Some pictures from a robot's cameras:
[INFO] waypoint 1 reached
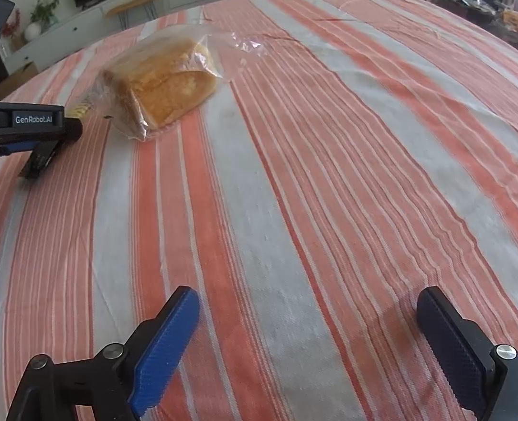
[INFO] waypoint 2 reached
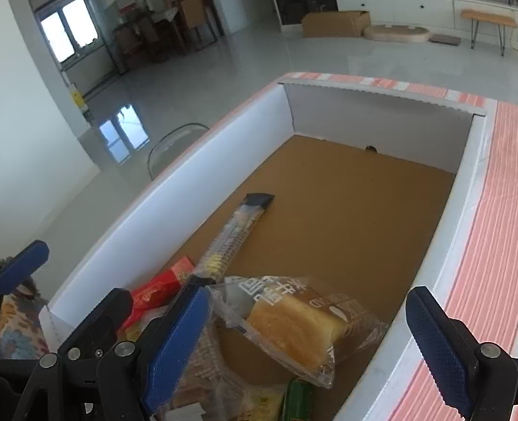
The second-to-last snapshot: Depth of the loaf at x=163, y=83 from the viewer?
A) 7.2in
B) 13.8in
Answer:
A
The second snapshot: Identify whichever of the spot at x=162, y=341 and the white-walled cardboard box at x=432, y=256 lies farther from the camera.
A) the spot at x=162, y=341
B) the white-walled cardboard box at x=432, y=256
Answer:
B
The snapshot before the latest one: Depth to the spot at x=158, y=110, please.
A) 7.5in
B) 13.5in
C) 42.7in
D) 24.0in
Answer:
A
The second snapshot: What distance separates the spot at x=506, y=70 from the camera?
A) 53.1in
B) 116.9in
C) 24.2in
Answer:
A
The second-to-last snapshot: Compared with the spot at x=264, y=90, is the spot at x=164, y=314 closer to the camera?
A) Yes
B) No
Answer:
A
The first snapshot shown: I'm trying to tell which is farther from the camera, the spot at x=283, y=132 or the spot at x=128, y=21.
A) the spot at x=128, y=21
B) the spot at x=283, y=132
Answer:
A
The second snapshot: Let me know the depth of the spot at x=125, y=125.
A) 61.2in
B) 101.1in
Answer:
B
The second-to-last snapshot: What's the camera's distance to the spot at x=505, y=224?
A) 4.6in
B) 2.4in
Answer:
A
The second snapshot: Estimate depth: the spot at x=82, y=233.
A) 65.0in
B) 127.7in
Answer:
A
